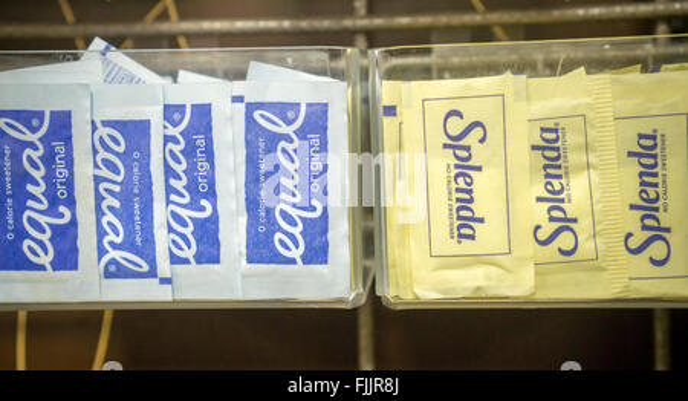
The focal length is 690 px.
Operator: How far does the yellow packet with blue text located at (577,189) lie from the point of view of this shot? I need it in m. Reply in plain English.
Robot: Depth: 0.192 metres.
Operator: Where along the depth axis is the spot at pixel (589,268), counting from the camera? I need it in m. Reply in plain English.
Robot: Its depth is about 0.194 metres.
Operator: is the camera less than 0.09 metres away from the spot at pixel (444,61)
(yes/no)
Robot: No
